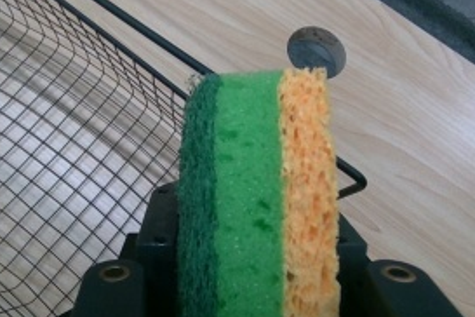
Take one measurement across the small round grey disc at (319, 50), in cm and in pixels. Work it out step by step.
True size ≈ 4.6 cm
Edges: (290, 41), (344, 59)
Size in pixels = √((344 - 290)² + (59 - 41)²) = 57 px
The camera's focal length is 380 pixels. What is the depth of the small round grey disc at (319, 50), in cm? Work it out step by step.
Distance = focal length × true size / size in pixels = 380 × 4.6 / 57 = 30.7 cm
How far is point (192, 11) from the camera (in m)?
0.296
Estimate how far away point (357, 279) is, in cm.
7.8
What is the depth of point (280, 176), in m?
0.069
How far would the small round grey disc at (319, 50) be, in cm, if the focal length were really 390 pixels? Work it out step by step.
Distance = focal length × true size / size in pixels = 390 × 4.6 / 57 = 31.5 cm
